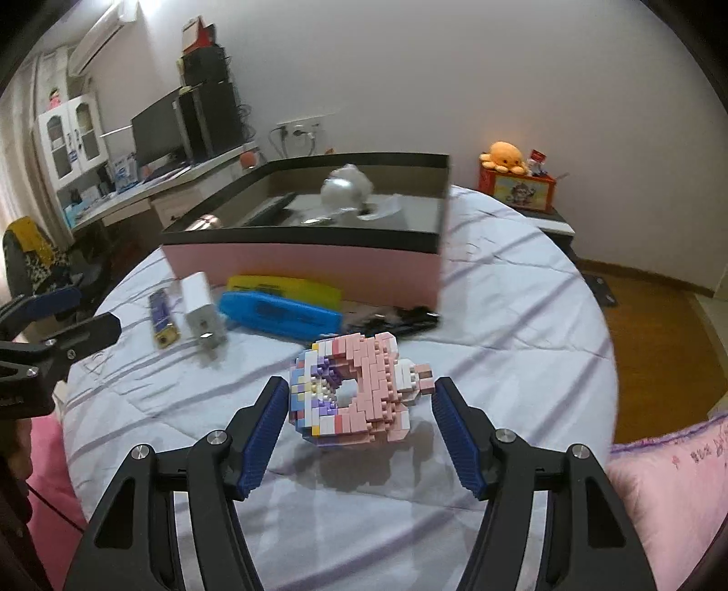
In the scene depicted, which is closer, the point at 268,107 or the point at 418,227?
the point at 418,227

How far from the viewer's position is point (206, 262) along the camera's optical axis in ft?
0.743

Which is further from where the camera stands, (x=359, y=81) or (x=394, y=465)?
(x=359, y=81)

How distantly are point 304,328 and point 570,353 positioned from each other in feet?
0.569

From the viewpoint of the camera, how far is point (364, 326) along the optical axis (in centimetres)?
16.9

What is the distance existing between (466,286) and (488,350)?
62 mm

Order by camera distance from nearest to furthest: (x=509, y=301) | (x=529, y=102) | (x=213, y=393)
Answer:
(x=213, y=393), (x=509, y=301), (x=529, y=102)

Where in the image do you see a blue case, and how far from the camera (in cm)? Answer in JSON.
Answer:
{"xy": [282, 316], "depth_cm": 18.2}

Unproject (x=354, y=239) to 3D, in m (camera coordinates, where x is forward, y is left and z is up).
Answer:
(0.167, 0.002, 0.044)

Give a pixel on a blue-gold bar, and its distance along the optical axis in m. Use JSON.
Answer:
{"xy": [162, 314], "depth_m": 0.201}

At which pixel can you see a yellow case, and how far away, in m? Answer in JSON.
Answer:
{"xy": [282, 287], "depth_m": 0.199}

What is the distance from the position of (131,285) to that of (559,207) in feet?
5.336

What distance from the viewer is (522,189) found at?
3.015ft

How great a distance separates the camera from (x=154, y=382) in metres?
0.160

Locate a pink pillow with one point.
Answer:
(669, 491)

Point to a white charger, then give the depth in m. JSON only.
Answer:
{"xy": [200, 309], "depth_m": 0.168}

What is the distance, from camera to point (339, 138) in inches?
44.73

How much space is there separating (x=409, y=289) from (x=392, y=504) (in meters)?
0.126

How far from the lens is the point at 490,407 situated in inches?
4.94

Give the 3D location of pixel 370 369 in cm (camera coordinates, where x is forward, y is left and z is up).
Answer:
(10.8, -0.5, -2.3)

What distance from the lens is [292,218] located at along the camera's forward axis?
322mm

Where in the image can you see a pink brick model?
[360,391]

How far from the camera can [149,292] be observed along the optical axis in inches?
9.83
